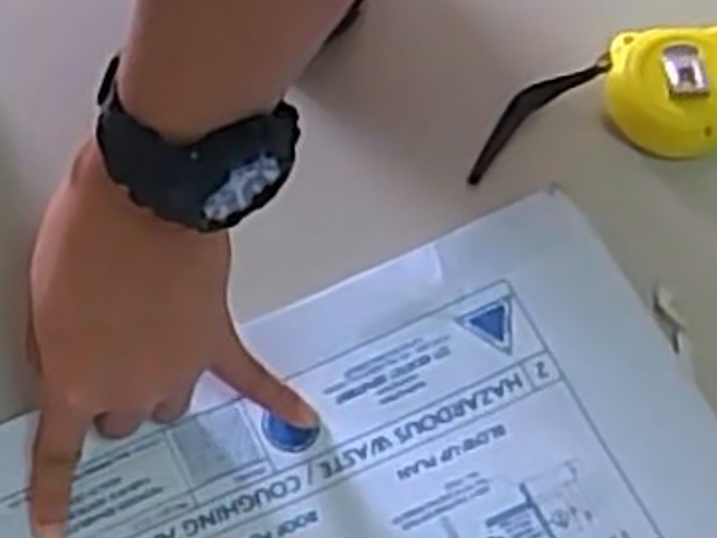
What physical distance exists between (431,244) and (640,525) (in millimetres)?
160

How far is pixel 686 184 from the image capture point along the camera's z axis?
66.4 centimetres

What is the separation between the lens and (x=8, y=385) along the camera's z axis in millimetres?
589

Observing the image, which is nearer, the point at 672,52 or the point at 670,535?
the point at 670,535

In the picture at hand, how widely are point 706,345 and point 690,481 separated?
0.226 ft

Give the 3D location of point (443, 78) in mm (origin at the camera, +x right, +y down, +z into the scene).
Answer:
(44, -100, 688)

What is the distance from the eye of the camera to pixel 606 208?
65.1 centimetres

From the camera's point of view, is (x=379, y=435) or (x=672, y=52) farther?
(x=672, y=52)

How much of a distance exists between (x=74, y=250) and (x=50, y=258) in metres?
0.019

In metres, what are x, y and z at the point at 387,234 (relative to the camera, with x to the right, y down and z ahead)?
(0.014, -0.017, 0.643)

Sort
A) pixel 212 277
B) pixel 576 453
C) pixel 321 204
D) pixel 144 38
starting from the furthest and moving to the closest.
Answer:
pixel 321 204
pixel 576 453
pixel 212 277
pixel 144 38

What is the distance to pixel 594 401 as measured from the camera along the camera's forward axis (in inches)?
23.64

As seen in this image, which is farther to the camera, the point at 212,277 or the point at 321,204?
the point at 321,204

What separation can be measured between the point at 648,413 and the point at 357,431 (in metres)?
0.132

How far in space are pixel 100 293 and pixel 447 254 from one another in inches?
7.84

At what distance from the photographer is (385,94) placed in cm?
68.1

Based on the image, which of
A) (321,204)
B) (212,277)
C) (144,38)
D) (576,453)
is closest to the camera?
(144,38)

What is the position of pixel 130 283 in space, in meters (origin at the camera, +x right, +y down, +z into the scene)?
(-0.088, 0.006, 0.495)

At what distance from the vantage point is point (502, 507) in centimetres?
57.7

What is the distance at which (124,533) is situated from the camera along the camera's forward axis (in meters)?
0.557

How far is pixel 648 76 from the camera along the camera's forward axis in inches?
26.23

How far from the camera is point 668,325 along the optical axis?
0.627 metres

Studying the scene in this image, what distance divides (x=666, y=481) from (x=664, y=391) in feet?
0.144
